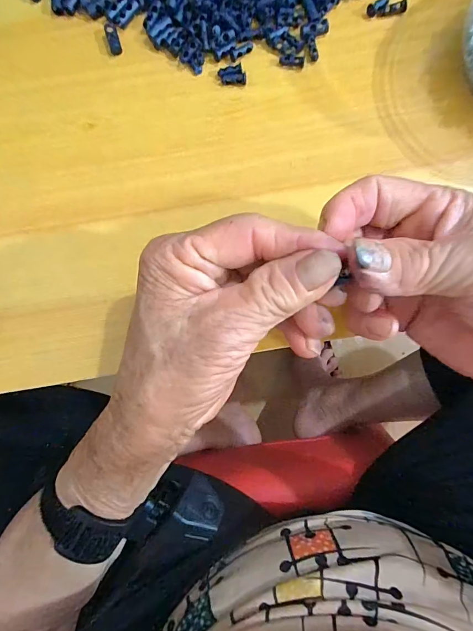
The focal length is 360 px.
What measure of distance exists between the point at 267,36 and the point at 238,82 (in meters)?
0.036

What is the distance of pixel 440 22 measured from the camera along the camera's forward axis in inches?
9.48

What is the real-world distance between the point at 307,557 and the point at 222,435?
287mm

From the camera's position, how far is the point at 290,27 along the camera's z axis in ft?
0.793

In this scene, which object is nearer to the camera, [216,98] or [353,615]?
[353,615]

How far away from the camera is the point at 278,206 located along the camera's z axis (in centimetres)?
23.4

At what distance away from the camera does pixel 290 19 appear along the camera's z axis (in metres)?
0.241

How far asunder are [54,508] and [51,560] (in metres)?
0.043

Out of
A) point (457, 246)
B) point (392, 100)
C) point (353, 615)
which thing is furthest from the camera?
point (392, 100)

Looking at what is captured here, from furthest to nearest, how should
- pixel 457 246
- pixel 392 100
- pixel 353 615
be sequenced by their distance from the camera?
pixel 392 100 > pixel 353 615 > pixel 457 246

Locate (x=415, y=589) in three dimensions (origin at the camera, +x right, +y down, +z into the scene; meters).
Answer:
(0.114, 0.174, 0.229)

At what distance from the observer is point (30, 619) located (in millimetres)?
218

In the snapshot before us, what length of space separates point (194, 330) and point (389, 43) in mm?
244

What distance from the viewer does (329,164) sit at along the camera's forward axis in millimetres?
235

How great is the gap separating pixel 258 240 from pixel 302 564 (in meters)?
0.226

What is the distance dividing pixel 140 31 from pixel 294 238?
0.214 m

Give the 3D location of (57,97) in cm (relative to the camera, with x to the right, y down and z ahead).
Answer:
(-12.3, -15.0, 24.7)

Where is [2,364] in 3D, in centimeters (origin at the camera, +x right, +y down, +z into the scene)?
(-15.2, 3.2, 23.3)

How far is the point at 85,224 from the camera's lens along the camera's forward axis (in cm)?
23.7

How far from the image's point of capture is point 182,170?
241 mm

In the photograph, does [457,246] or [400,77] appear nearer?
[457,246]

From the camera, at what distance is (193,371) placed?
143mm

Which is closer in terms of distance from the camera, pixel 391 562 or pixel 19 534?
pixel 19 534
